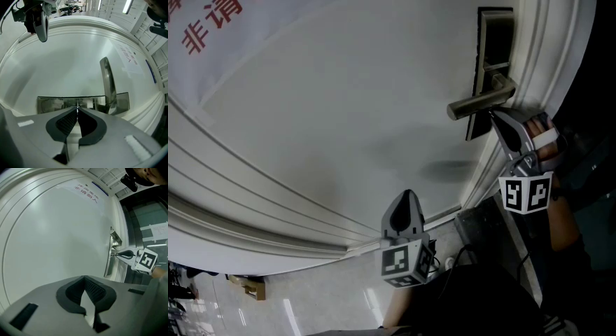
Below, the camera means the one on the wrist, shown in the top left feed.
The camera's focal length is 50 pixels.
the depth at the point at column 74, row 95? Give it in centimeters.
Approx. 14.5 cm.
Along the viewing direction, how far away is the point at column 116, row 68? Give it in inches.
Approx. 7.8 in.
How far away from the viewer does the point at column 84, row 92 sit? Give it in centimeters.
Approx. 15.2 cm.
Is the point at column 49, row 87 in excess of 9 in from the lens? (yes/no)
No.
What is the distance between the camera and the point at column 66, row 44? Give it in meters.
Approx. 0.209 m.
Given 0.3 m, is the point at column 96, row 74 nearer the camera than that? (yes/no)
Yes.
